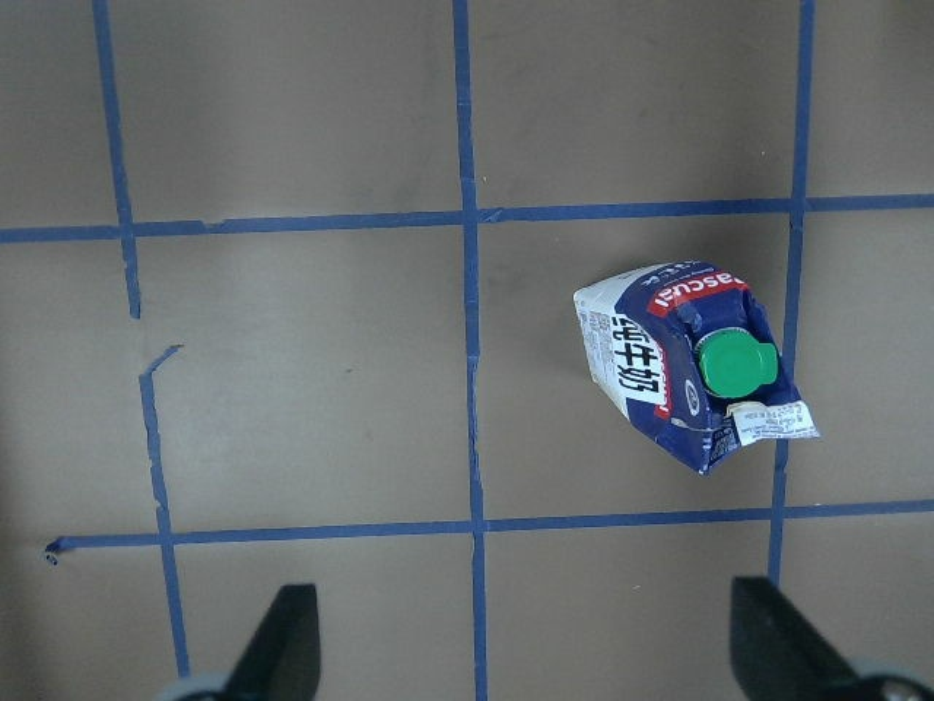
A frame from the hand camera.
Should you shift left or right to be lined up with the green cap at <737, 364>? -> Right
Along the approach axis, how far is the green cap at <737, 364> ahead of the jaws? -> 0.158 m
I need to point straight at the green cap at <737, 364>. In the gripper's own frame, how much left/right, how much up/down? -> 0.111 m to the right, then 0.034 m up
